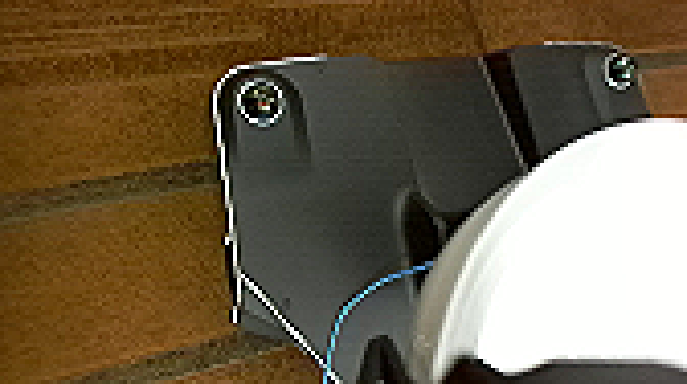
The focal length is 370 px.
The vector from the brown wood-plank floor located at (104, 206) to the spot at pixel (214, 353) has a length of 32.6 centimetres.
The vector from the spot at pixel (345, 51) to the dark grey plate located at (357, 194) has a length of 44.7 centimetres.
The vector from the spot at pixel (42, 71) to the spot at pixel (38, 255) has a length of 32.1 centimetres.
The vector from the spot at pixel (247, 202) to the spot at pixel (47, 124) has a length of 48.6 centimetres.
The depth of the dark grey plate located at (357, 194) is 44.5 centimetres.
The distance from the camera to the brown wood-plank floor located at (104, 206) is 65.2 centimetres.
